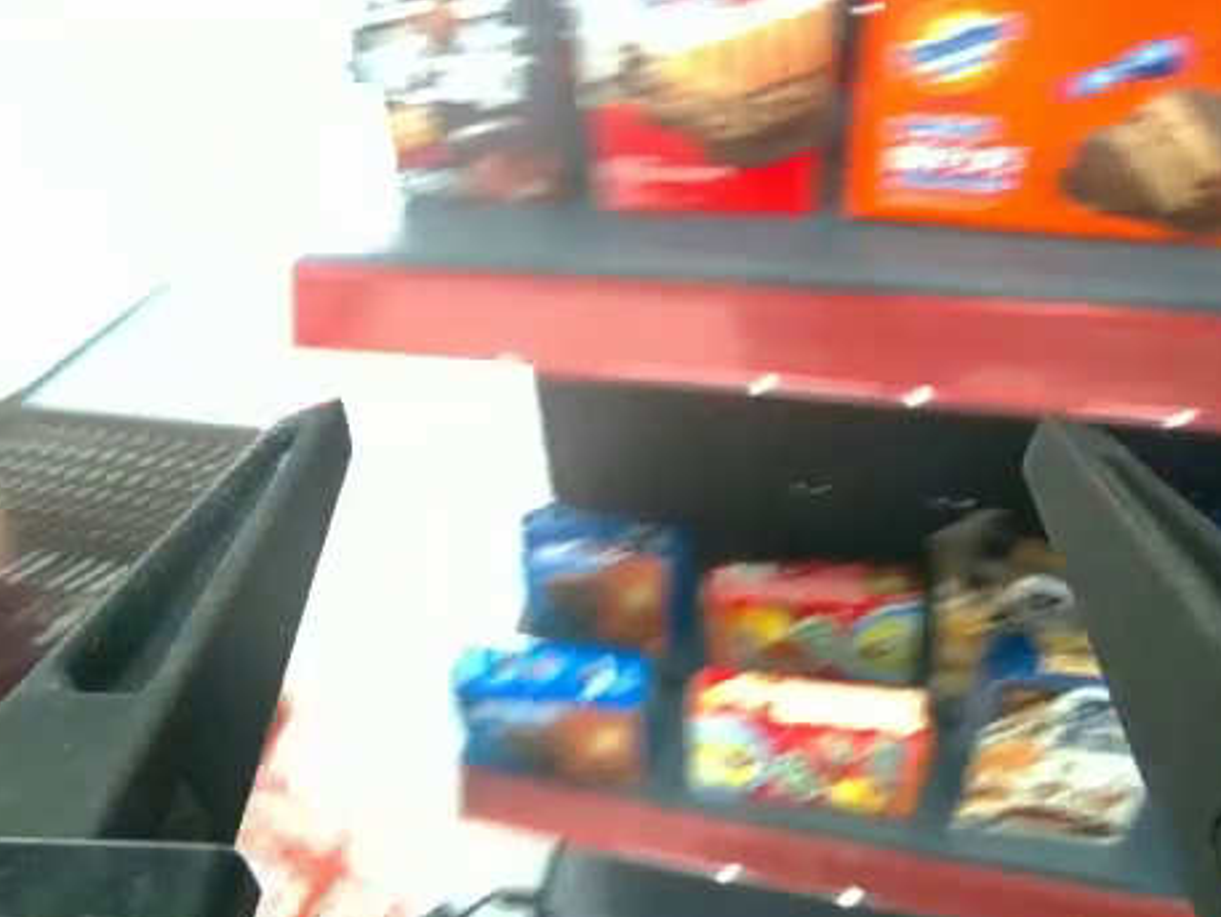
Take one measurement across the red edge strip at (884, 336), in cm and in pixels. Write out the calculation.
Real span ~ 4.1 cm
Edges: (880, 401), (888, 295)
Apparent span = sqrt((888 - 880)**2 + (401 - 295)**2) = 106 px
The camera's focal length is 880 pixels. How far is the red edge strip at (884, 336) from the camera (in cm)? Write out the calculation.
Depth = focal length * real span / apparent span = 880 * 4.1 / 106 = 34.0 cm
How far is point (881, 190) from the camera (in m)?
0.37
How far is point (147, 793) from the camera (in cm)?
7.3
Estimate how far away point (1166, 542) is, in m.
0.10
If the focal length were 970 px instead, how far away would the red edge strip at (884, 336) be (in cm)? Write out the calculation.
Depth = focal length * real span / apparent span = 970 * 4.1 / 106 = 37.5 cm
